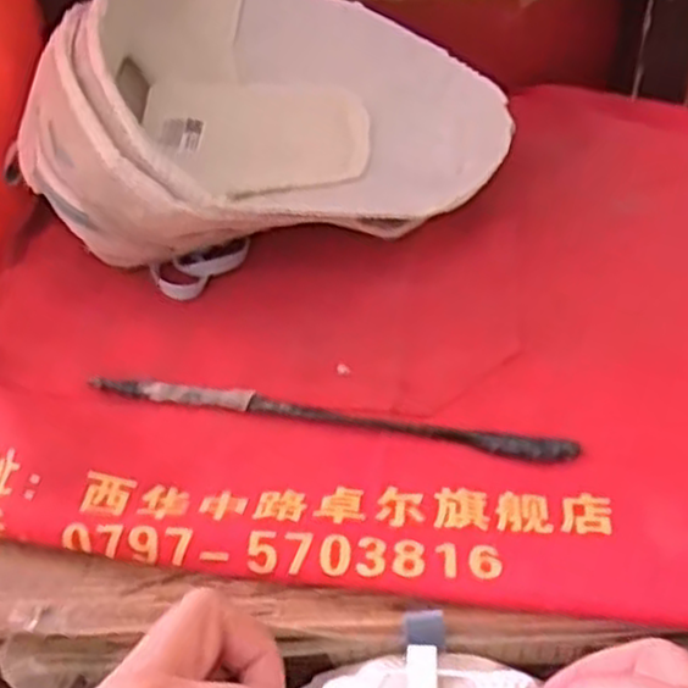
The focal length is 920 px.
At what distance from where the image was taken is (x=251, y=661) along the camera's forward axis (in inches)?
13.28

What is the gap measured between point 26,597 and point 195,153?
250 millimetres

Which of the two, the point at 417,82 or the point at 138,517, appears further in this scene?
the point at 417,82

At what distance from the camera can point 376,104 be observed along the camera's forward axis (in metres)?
0.525

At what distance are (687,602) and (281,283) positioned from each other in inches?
10.14

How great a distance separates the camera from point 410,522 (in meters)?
0.393

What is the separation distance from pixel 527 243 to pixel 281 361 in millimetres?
152

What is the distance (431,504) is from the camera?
0.399m

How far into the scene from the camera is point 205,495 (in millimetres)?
414

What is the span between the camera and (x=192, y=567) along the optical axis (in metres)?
0.384

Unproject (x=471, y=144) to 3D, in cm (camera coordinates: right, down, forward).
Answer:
(7.0, -10.9, 50.9)

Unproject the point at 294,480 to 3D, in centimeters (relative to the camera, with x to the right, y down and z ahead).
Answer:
(-2.2, 6.2, 41.7)

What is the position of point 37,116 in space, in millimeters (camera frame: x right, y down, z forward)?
(-158, -117, 473)

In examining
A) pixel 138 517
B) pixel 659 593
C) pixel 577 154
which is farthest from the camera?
pixel 577 154

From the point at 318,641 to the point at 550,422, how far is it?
145 millimetres

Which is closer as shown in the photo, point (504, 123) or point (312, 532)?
point (312, 532)

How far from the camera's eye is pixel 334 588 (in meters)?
0.378

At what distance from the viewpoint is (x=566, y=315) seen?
1.541 feet

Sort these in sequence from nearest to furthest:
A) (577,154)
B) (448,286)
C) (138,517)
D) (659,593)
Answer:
(659,593)
(138,517)
(448,286)
(577,154)

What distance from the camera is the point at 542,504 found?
1.302 feet

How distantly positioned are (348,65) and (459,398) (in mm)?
214

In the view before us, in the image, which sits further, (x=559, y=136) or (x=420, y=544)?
(x=559, y=136)

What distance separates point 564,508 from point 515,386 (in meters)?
0.069
